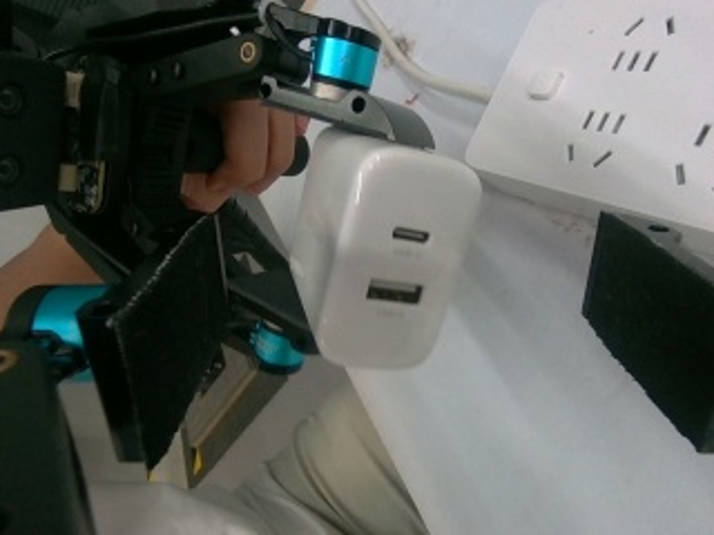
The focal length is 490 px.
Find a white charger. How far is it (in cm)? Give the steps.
Position in the image: (389, 208)
Edge pixels: (349, 364), (403, 148)
Size in the image = sqrt((403 - 349)^2 + (364 - 148)^2) = 223 px
Physical size: about 4.7 cm
Distance from the camera = focal length * physical size / size in the image = 490 * 4.7 / 223 = 10.3 cm
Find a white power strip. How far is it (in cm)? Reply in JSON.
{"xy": [661, 117], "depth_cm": 17.1}
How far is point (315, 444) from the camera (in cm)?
44.8
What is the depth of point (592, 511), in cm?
17.7
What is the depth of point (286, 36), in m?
0.130
